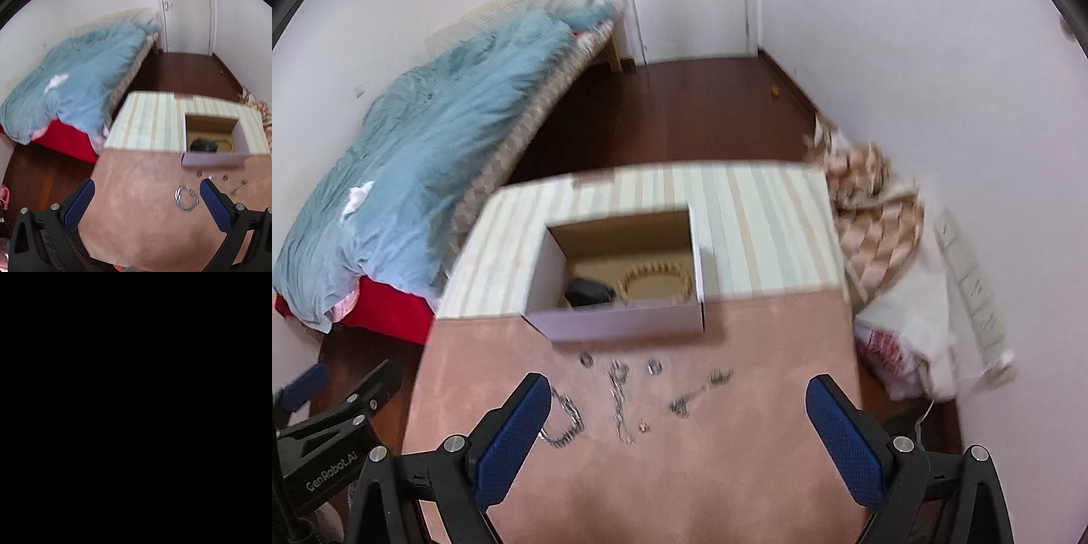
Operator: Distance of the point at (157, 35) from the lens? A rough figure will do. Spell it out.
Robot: One hundred forty-four centimetres
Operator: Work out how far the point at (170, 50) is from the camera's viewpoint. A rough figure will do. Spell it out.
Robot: One hundred ninety-two centimetres
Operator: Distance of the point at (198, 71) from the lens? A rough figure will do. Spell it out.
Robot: One hundred forty centimetres
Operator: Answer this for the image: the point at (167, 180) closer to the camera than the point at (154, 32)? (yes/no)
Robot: Yes
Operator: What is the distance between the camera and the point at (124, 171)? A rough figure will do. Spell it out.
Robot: Thirty-three centimetres
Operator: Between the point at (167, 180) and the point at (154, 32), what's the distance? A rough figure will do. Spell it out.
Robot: One hundred ninety centimetres
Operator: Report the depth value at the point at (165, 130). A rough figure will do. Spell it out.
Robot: Thirty-eight centimetres
